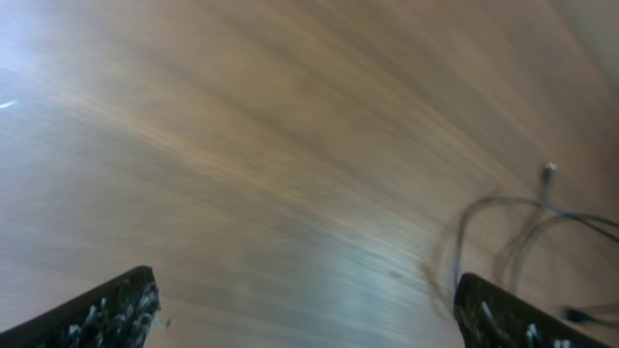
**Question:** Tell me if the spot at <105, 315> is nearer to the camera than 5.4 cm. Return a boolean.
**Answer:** false

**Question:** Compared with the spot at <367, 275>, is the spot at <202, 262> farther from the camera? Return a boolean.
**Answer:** false

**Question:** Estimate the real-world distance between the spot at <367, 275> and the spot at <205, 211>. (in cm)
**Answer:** Around 15.0 cm.

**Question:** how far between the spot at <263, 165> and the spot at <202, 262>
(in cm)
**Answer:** Around 7.9 cm.

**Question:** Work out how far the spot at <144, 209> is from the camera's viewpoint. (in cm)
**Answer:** The spot at <144, 209> sits about 19.7 cm away.

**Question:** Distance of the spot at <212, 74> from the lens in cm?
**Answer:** That's 21.5 cm.

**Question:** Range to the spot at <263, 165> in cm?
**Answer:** Maybe 23.2 cm.

